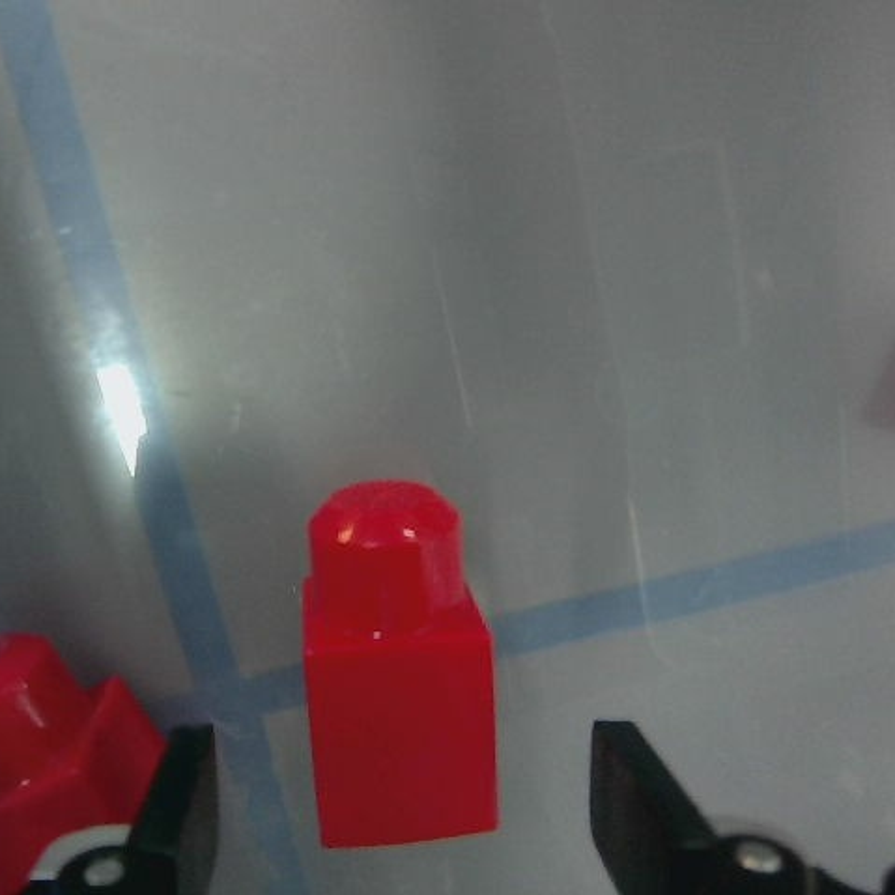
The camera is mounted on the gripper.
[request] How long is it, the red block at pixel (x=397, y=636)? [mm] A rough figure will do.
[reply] 61 millimeters
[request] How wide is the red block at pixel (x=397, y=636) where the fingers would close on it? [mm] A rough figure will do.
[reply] 30 millimeters
